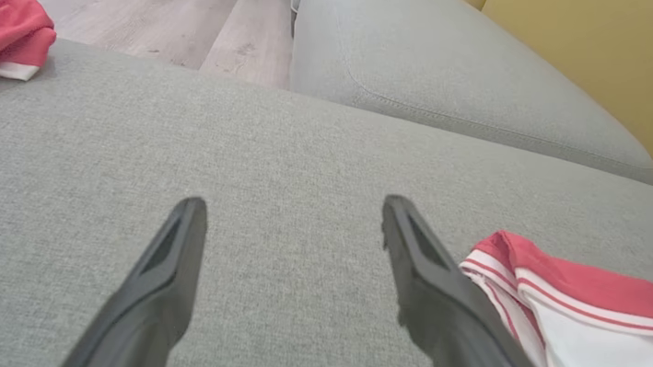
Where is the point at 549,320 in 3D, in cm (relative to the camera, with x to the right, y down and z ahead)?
(11.5, 7.1, 24.0)

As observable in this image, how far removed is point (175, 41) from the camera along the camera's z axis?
1436 millimetres

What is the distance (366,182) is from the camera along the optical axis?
0.325 metres

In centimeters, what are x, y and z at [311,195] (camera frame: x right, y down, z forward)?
(-1.0, 0.8, 29.5)

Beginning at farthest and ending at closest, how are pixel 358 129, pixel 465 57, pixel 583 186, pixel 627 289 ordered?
pixel 465 57 > pixel 583 186 > pixel 358 129 > pixel 627 289

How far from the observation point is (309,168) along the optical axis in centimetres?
32.1

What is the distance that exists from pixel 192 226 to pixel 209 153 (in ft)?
0.725

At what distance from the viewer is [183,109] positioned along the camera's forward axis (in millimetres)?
343

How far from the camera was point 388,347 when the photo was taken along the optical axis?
219 mm

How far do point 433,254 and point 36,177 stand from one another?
0.769 feet

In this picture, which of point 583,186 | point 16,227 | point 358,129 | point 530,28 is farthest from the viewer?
point 530,28

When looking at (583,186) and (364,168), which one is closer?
(364,168)

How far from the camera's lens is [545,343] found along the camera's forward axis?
233 millimetres

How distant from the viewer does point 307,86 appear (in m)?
0.801

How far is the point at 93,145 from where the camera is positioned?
27.4 centimetres

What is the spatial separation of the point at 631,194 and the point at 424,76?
0.318 meters

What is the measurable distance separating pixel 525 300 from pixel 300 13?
1.333 metres

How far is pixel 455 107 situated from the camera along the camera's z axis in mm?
656

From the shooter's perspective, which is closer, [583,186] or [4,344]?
[4,344]

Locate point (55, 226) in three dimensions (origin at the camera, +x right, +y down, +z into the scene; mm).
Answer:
(-136, 22, 215)

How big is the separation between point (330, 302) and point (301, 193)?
0.280ft

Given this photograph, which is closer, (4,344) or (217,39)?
(4,344)

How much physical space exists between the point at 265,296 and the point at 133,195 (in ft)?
0.320
